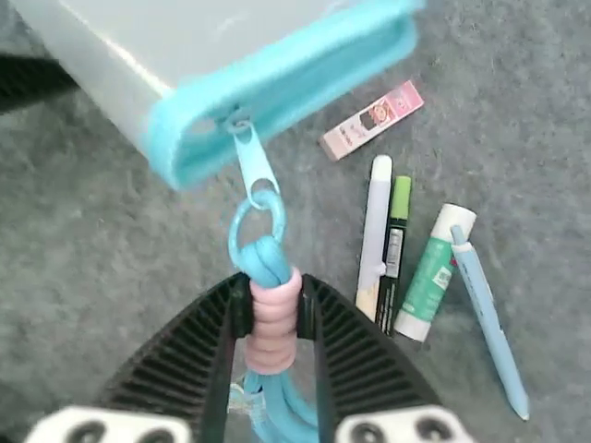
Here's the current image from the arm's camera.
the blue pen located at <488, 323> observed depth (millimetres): 250
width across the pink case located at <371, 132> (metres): 0.016
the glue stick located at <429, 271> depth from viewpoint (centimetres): 24.2
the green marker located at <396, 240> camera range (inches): 9.7
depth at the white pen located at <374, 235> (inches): 9.6
